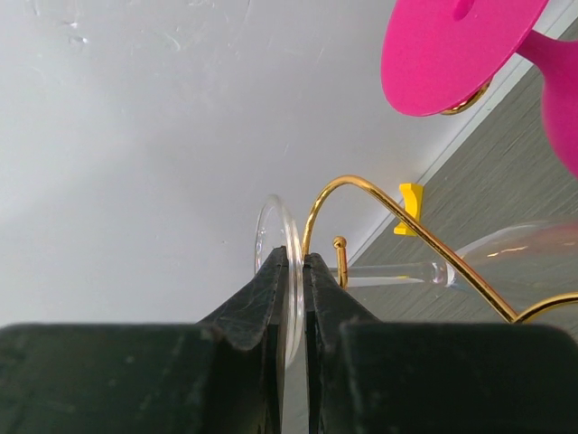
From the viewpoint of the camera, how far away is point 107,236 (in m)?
0.555

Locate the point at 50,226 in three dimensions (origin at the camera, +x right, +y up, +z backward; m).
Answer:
(-0.313, -0.012, -0.521)

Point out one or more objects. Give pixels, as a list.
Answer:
- clear wine glass [390, 271]
- pink glass [461, 45]

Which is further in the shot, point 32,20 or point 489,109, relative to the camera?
point 489,109

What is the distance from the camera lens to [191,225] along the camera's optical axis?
57.4 centimetres

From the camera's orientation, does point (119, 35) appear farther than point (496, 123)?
No

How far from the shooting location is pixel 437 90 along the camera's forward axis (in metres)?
0.120

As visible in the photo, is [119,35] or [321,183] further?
[321,183]

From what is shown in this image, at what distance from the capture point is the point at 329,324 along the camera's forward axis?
8.0 centimetres

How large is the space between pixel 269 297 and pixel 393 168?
506mm

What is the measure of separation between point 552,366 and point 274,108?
45.0 cm

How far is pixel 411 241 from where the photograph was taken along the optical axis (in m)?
0.583

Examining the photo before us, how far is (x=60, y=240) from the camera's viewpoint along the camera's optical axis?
54.2 centimetres

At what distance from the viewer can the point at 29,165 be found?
1.468 feet

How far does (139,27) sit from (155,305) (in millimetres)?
484

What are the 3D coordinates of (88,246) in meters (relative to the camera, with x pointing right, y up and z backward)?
(-0.284, -0.042, -0.561)

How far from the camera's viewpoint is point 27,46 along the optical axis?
0.358 m

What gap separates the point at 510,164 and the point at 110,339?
511 millimetres
